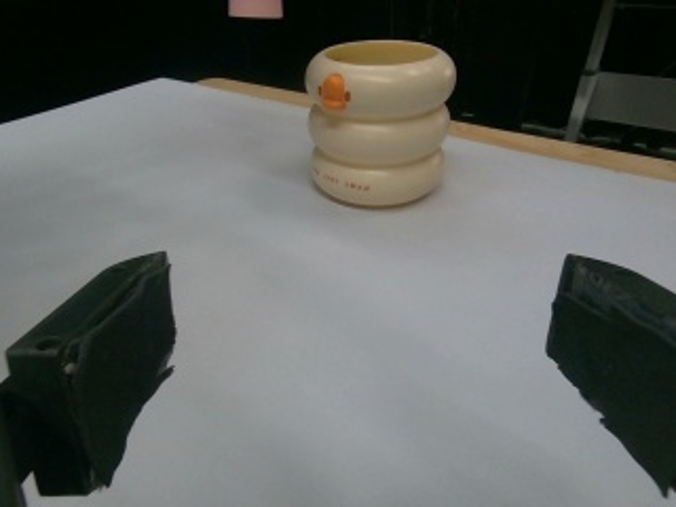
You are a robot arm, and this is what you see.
The depth of the spot at (624, 191) is 35.4 cm.
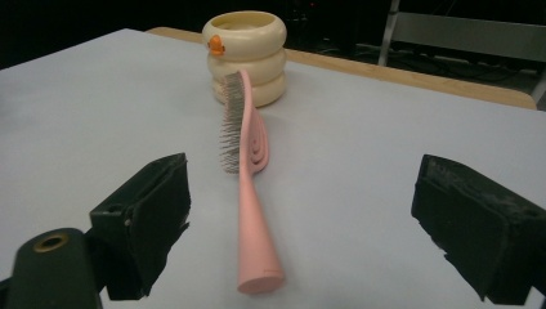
The depth of the pink hairbrush at (247, 168) is 23.2 cm.
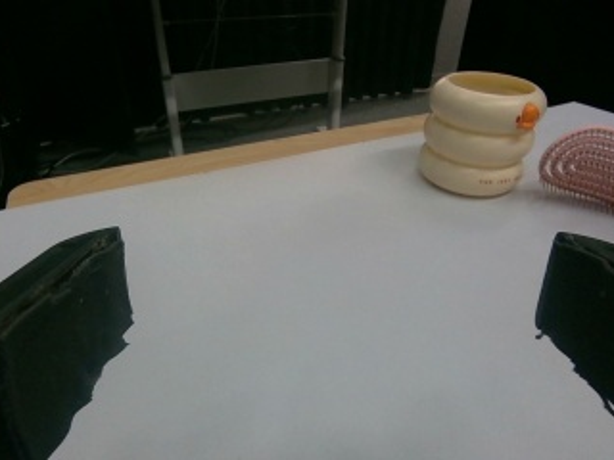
The depth of the spot at (85, 418) is 21.0 cm.
